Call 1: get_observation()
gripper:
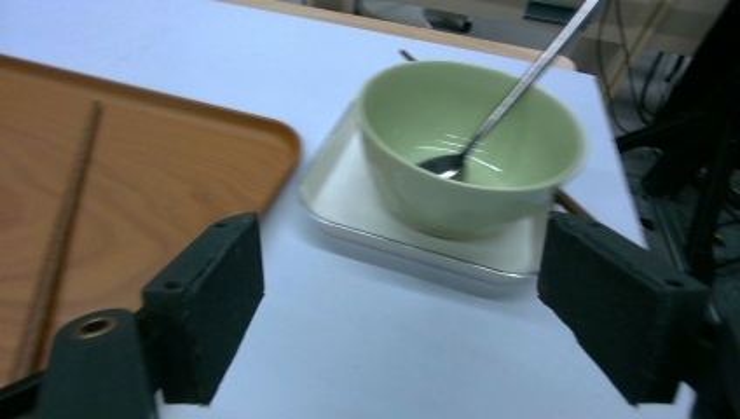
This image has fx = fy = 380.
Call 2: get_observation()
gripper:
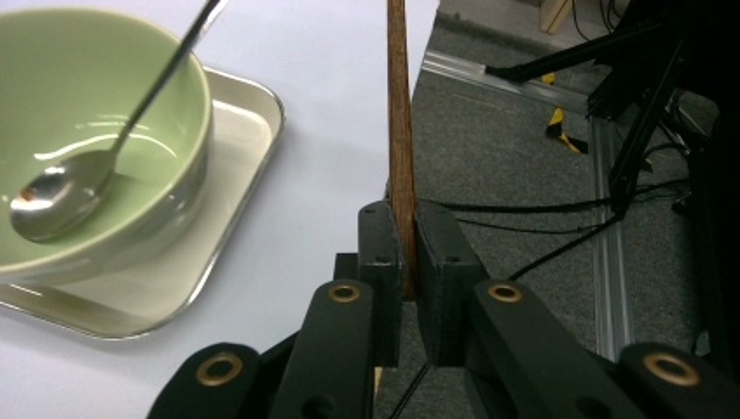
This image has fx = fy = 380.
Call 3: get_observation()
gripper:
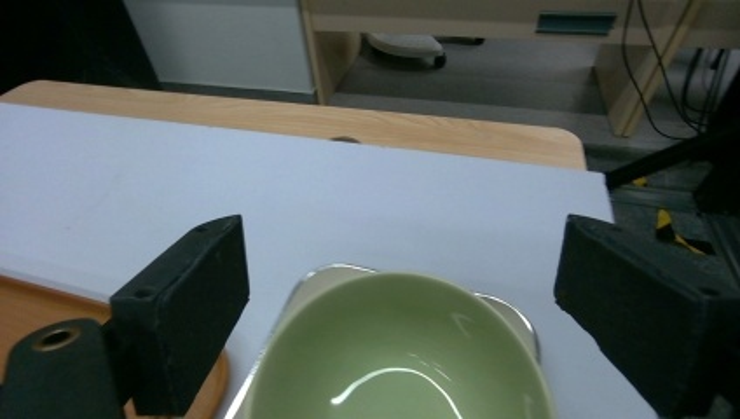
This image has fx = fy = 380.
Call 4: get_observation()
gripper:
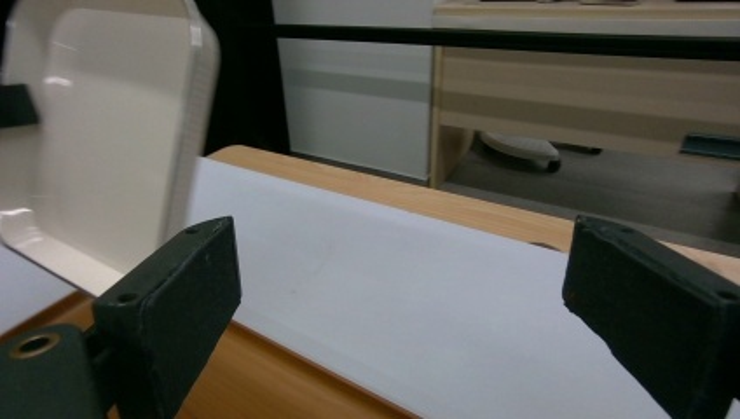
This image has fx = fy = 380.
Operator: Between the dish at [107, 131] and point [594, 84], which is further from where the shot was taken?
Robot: point [594, 84]
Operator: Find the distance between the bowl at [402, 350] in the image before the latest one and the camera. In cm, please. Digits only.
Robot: 20.5
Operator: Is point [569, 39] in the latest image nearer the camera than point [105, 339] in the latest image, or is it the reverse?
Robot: point [105, 339] in the latest image
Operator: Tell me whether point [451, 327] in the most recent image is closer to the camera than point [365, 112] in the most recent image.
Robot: Yes
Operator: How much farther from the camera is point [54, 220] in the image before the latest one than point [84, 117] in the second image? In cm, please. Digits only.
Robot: 14.7
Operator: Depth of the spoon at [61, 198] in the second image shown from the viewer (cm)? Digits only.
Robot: 16.8
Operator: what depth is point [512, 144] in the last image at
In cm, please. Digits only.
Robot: 178.6
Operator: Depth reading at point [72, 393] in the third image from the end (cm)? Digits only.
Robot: 15.3
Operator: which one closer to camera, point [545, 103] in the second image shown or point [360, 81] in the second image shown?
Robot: point [360, 81] in the second image shown
